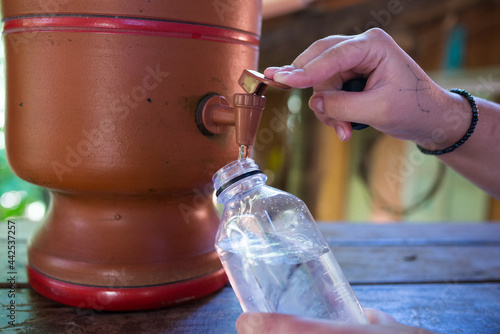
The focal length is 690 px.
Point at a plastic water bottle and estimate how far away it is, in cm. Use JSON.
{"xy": [277, 250], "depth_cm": 52.2}
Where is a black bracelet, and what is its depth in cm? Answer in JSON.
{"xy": [468, 131], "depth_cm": 62.1}
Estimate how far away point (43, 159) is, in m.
0.550
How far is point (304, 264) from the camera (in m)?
0.518
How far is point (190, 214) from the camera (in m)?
0.604
